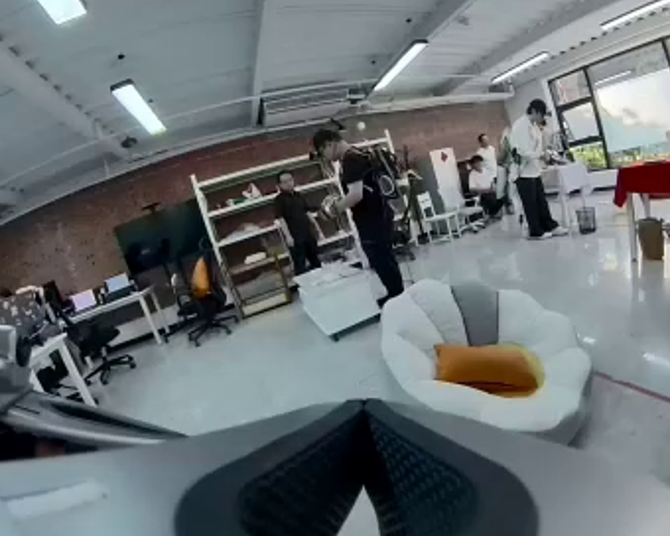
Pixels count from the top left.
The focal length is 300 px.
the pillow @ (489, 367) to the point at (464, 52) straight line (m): 4.92
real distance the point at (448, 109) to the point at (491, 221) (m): 2.43
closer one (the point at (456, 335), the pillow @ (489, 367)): pillow @ (489, 367)
